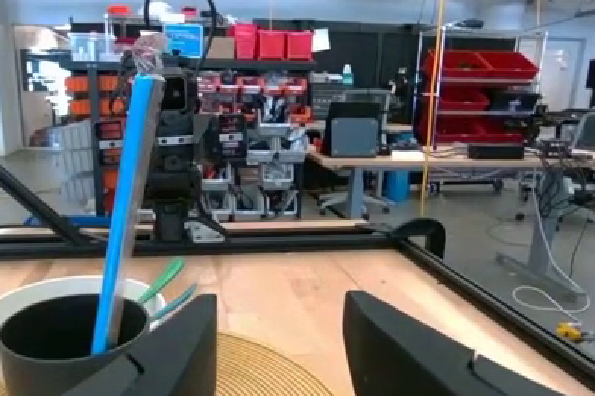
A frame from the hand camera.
By how much should the gripper move forward to bring its tips level with the cup located at (44, 336) in inches? Write numbers in words.
five inches
Work out how far left or right the cup located at (44, 336) is from the claw. I need it in inches. Write numbers in words.
five inches to the left
Given the wrist camera frame, should the end effector be moved up or down to point directly at the cup located at (44, 336)?
down
